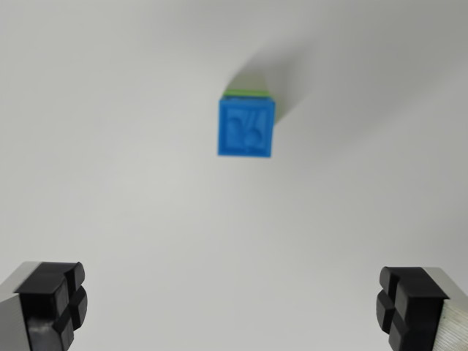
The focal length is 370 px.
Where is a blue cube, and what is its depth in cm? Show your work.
Location: (246, 116)
Endpoints: (219, 125), (273, 127)
Size in pixels = √((273 − 219)² + (127 − 125)²) = 54 px
True size ≈ 5.1 cm
Distance from the camera = focal length × true size / size in pixels = 370 × 5.1 / 54 = 34.9 cm
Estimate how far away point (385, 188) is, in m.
0.482
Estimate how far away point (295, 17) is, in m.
0.422
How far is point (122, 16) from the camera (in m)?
0.424
